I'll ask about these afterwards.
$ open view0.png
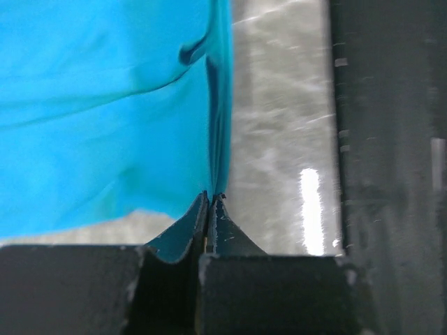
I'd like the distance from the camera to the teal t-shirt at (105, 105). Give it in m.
0.214 meters
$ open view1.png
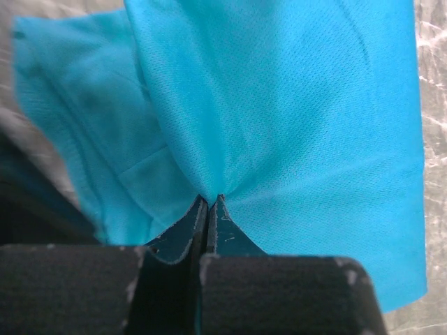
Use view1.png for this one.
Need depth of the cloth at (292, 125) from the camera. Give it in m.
0.154 meters
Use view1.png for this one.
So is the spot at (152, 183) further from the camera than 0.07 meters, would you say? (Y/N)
Y
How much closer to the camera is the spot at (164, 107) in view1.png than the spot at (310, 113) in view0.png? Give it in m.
0.069 meters
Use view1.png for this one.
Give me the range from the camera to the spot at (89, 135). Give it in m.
0.165 meters
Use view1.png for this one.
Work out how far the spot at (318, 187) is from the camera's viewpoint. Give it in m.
0.165 meters
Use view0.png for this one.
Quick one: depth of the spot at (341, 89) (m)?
0.198 meters
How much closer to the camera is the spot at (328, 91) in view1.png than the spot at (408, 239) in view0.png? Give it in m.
0.042 meters
